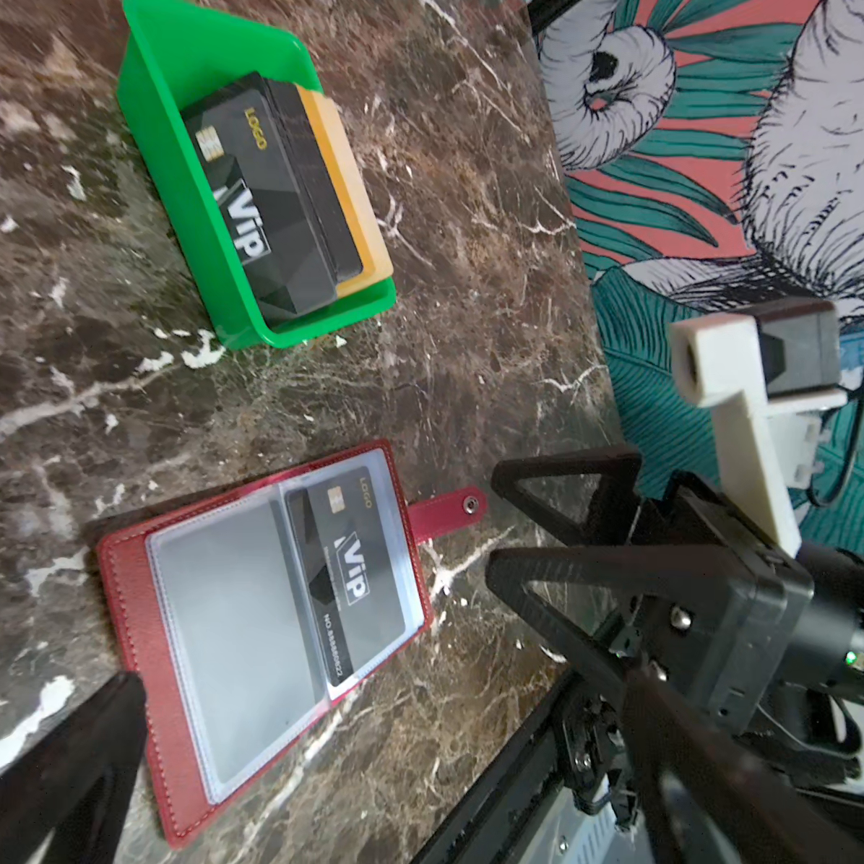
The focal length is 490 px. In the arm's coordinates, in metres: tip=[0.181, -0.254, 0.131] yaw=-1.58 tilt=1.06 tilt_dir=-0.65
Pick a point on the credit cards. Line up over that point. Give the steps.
Credit cards: pixel (273, 203)
Spot straight below the gripper: (132, 652)
Error right in the image ~ 0.020 m
Error up in the image ~ 0.165 m
Image right, in the arm's axes = (cos(yaw), sin(yaw)) = (cos(-1.58), sin(-1.58)) = (-0.009, -1.000)
Image up, in the arm's axes = (-sin(yaw), cos(yaw)) = (1.000, -0.009)
Move = error right * image right + error up * image up = 0.020 * (-0.009, -1.000) + 0.165 * (1.000, -0.009) = (0.165, -0.021) m
Goal = tip + move = (0.181, -0.254) + (0.165, -0.021) = (0.346, -0.275) m
Length of the move = sqrt(0.165**2 + (-0.021)**2) = 0.166 m
Lined up before moving (within 0.02 m)? 0.166 >= 0.02, so no
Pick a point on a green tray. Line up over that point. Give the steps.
Green tray: pixel (155, 157)
Spot straight below the gripper: (132, 652)
Error right in the image ~ -0.021 m, ignoring height (the point only appears right of the landing spot because of the viewpoint)
Error up in the image ~ 0.176 m
Image right, in the arm's axes = (cos(yaw), sin(yaw)) = (cos(-1.58), sin(-1.58)) = (-0.009, -1.000)
Image up, in the arm's axes = (-sin(yaw), cos(yaw)) = (1.000, -0.009)
Move = error right * image right + error up * image up = -0.021 * (-0.009, -1.000) + 0.176 * (1.000, -0.009) = (0.176, 0.019) m
Goal = tip + move = (0.181, -0.254) + (0.176, 0.019) = (0.357, -0.235) m
Length of the move = sqrt(0.176**2 + 0.019**2) = 0.177 m
Lined up before moving (within 0.02 m)? 0.177 >= 0.02, so no
